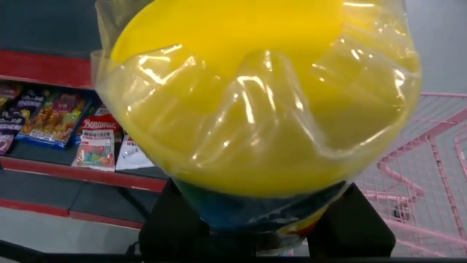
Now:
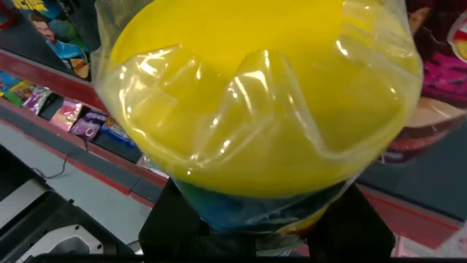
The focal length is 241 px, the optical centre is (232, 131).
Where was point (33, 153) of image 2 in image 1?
out of view
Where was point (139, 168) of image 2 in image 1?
[75, 169]
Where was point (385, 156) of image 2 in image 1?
hidden
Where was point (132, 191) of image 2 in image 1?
[72, 210]
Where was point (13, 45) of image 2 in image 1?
out of view
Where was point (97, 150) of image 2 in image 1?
[15, 165]
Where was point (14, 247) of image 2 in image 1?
out of view
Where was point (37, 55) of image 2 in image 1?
out of view
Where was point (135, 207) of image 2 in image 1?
[77, 227]
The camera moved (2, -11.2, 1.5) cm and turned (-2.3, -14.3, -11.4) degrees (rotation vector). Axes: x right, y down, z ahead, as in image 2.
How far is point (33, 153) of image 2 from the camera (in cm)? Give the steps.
Match in image 1: out of view, so can't triangulate
Depth ≈ 138.9 cm
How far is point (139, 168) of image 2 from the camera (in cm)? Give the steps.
Match in image 1: (75, 169)
Lens distortion: small
Corrected for the turn = (75, 169) rotated by (2.3, 14.3, 11.4) degrees = (147, 133)
Shift in y = 133 − 168 = -35 px
Pixels from centre = 133 − 131 = 2 px
Depth = (focal length × move down − pixels from centre × move ahead) ÷ shift = (241 × (-11.2) − 2 × 1.5) ÷ (-35) = (-2699.2 − 3) ÷ (-35) = -2702.2 ÷ (-35) = 77.2 cm
